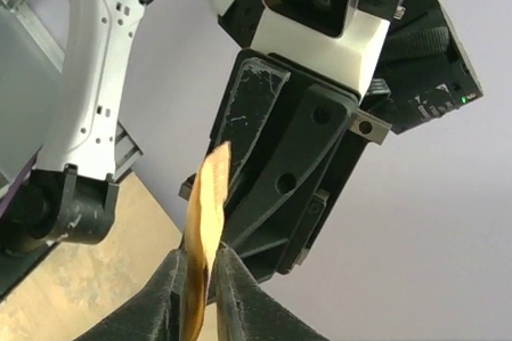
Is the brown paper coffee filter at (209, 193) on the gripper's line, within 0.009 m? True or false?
False.
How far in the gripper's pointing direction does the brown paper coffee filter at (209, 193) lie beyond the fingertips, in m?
0.009
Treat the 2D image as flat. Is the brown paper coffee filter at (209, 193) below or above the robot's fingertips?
Above.
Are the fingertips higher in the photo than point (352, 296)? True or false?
True.
